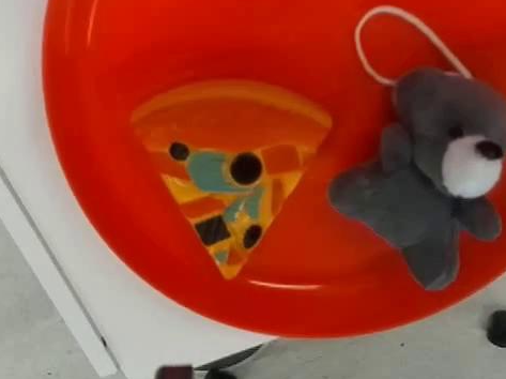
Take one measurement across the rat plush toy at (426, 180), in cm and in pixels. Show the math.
Real size ≈ 5.8 cm
Edges: (377, 236), (502, 96)
Size in pixels = √((502 − 377)² + (236 − 96)²) = 188 px
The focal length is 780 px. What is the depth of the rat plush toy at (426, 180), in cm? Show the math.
Distance = focal length × real size / size in pixels = 780 × 5.8 / 188 = 24.1 cm
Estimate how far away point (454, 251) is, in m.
0.26
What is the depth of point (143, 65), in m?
0.26
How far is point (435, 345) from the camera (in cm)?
130.7
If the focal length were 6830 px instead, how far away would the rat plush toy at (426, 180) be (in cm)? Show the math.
Distance = focal length × real size / size in pixels = 6830 × 5.8 / 188 = 210.7 cm
